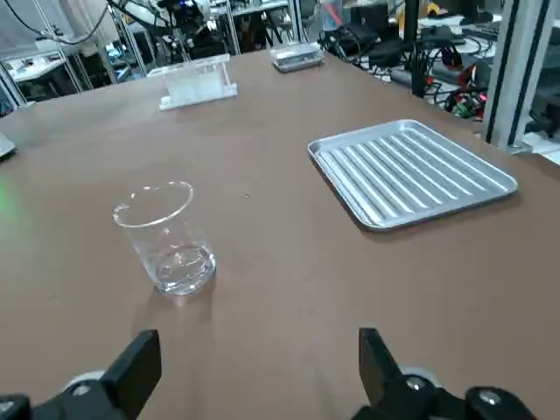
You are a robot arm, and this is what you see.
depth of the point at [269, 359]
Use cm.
about 27.8 cm
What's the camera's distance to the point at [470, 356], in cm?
about 25.2 cm
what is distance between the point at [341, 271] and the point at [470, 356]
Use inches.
about 5.2 in
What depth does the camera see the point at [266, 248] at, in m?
about 0.392 m
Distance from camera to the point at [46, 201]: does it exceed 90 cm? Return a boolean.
false
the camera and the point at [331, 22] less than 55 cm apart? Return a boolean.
false
